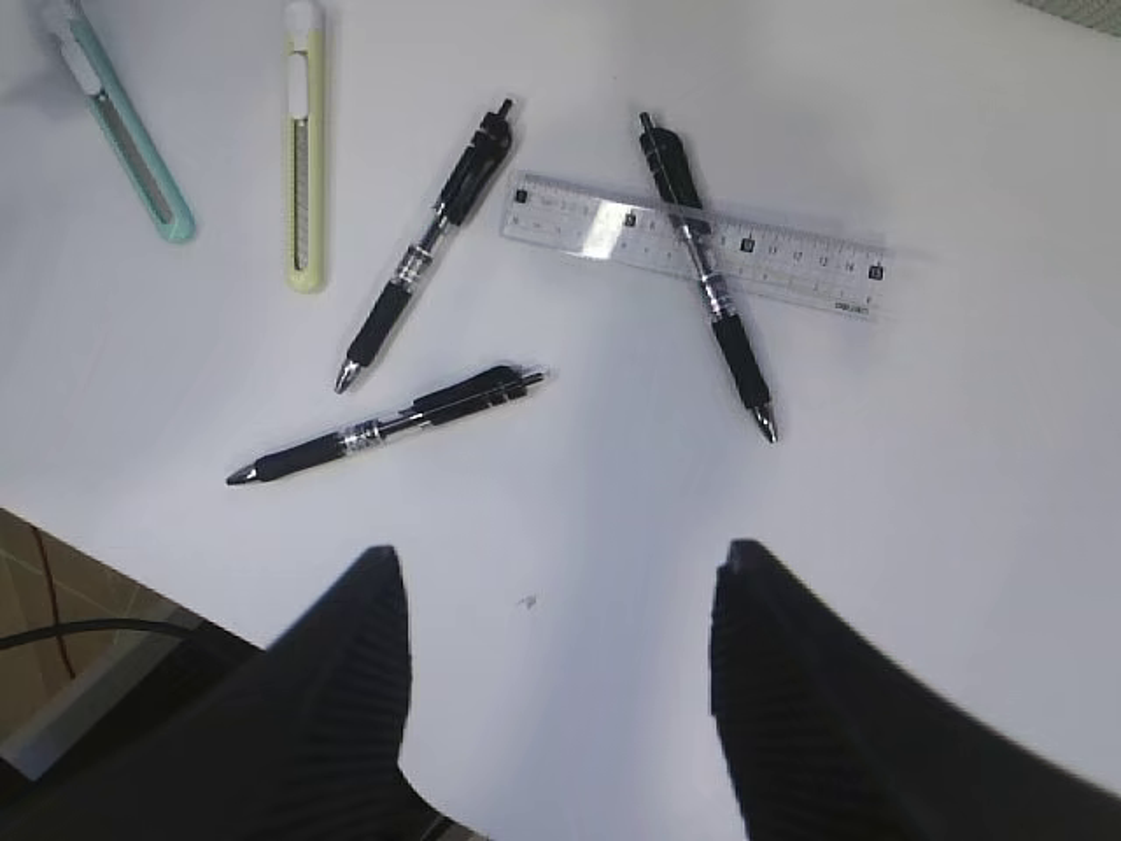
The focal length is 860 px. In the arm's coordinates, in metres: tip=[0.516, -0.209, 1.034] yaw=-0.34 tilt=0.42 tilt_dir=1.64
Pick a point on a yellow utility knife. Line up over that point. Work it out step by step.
Yellow utility knife: pixel (305, 149)
Where the gripper would land: (644, 421)
Gap right in the image ≈ -0.151 m
Gap up in the image ≈ 0.121 m
Image right, in the arm's axes = (cos(yaw), sin(yaw)) = (cos(-0.34), sin(-0.34)) = (0.943, -0.333)
Image up, in the arm's axes = (-sin(yaw), cos(yaw)) = (0.333, 0.943)
Move = gap right × image right + gap up × image up = -0.151 × (0.943, -0.333) + 0.121 × (0.333, 0.943) = (-0.102, 0.164) m
Goal = tip + move = (0.516, -0.209) + (-0.102, 0.164) = (0.414, -0.045) m
Length of the move = √((-0.102)² + 0.164²) = 0.193 m
Lined up to begin with (within 0.02 m)? 0.193 ≥ 0.02, so no
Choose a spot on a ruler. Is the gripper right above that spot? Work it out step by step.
Ruler: pixel (789, 263)
Where the gripper would land: (644, 421)
Gap right in the image ≈ 0.059 m
Gap up in the image ≈ 0.065 m
Image right, in the arm's axes = (cos(yaw), sin(yaw)) = (cos(-0.34), sin(-0.34)) = (0.943, -0.333)
Image up, in the arm's axes = (-sin(yaw), cos(yaw)) = (0.333, 0.943)
Move = gap right × image right + gap up × image up = 0.059 × (0.943, -0.333) + 0.065 × (0.333, 0.943) = (0.077, 0.042) m
Goal = tip + move = (0.516, -0.209) + (0.077, 0.042) = (0.593, -0.167) m
Length of the move = √(0.077² + 0.042²) = 0.088 m
Lined up (within 0.02 m)? 0.088 ≥ 0.02, so no
